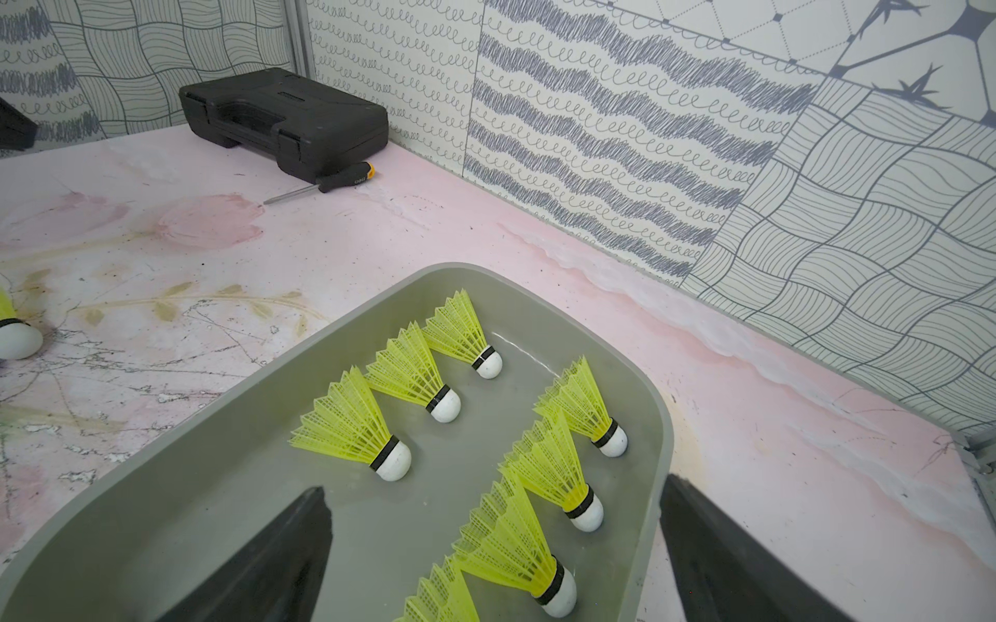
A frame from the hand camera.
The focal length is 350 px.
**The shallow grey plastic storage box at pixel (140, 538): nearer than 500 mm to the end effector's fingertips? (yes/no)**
yes

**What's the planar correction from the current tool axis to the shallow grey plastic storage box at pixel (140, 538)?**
left 205 mm; down 115 mm

